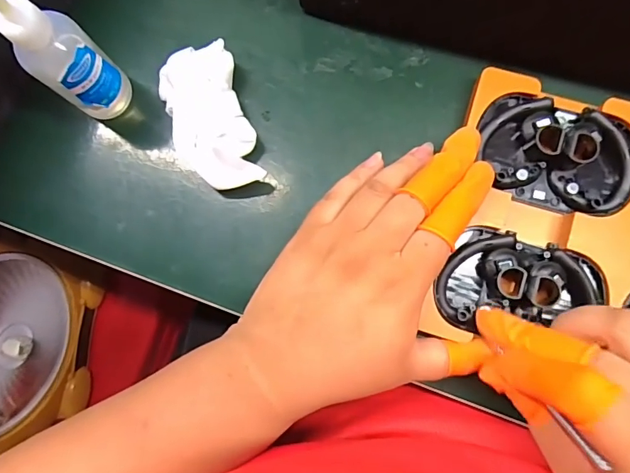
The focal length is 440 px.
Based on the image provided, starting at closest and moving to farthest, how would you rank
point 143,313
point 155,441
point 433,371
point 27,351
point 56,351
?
point 155,441
point 433,371
point 27,351
point 56,351
point 143,313

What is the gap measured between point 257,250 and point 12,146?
173 mm

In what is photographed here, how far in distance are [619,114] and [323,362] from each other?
0.214m

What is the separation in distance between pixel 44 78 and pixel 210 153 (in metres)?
0.093

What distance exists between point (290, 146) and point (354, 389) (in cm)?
14.7

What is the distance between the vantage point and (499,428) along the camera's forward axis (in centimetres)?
25.6

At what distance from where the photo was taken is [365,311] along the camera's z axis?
0.698 feet

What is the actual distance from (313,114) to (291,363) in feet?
0.494

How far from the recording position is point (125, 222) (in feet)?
0.895

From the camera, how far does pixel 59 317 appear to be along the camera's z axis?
1.679ft

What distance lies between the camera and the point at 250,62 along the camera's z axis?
0.281 m

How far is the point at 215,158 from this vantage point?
24.8 cm

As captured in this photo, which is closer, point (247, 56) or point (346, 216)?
point (346, 216)

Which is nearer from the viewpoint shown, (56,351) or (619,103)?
(619,103)

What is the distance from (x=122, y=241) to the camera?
270 millimetres

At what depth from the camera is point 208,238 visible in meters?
0.271

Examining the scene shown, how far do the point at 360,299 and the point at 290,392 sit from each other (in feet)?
0.184

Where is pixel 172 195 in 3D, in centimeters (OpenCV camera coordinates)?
(-8.9, -2.5, 27.3)

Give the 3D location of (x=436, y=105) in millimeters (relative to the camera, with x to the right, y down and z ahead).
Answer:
(74, -80, 272)

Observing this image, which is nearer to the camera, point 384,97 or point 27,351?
point 384,97

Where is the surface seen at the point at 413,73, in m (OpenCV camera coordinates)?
(0.061, -0.101, 0.275)

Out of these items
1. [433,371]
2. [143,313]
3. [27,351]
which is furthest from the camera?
[143,313]

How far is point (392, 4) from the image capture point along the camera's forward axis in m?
0.253
